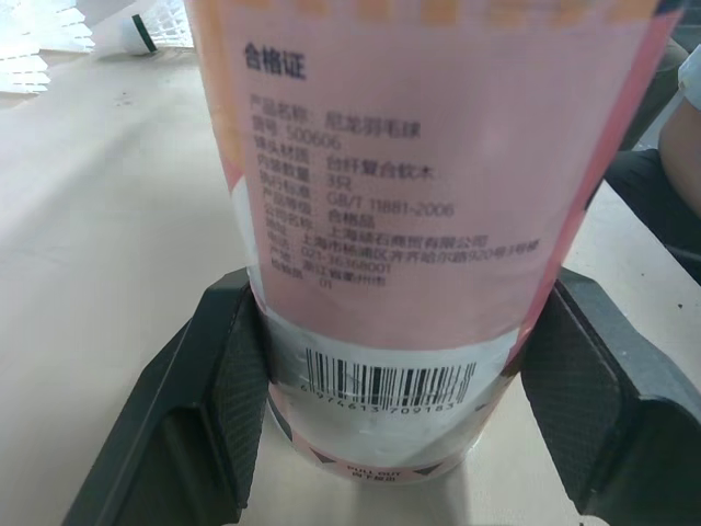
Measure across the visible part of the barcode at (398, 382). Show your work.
Real size ≈ 2.5 cm
Endpoints: (308, 375), (467, 389)
Size in pixels = √((467 - 308)² + (389 - 375)²) = 160 px
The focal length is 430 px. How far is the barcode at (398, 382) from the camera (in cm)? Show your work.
Distance from the camera = focal length × real size / size in pixels = 430 × 2.5 / 160 = 6.7 cm
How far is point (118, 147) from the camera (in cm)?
19.8
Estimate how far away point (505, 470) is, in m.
0.09
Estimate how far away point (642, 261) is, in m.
0.15
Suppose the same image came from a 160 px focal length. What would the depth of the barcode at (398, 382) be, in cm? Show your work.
Distance from the camera = focal length × real size / size in pixels = 160 × 2.5 / 160 = 2.5 cm
